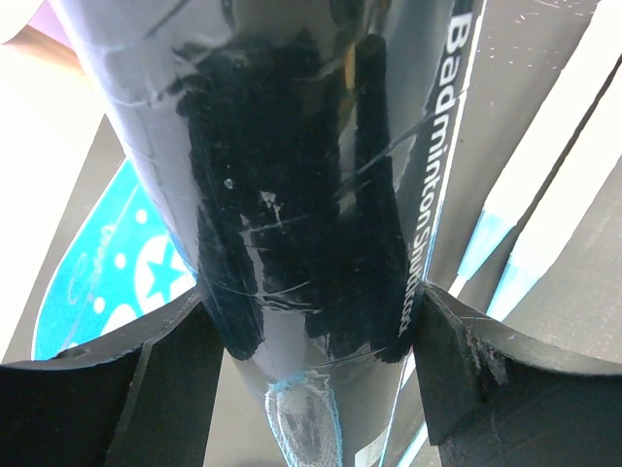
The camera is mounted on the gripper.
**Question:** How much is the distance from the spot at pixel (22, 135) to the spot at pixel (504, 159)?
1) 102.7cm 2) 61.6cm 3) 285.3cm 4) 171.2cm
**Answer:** 2

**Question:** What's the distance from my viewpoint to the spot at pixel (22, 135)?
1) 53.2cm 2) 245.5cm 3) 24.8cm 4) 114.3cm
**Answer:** 1

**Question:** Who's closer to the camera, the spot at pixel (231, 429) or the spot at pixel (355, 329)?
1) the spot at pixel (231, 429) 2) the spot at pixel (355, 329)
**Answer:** 2

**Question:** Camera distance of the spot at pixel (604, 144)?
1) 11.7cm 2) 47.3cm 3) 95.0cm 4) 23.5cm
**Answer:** 4

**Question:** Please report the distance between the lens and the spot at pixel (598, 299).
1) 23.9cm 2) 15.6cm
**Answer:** 1

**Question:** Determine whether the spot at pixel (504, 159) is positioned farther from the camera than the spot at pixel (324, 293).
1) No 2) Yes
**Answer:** 2

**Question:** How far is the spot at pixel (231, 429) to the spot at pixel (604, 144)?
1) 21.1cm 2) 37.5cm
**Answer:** 2

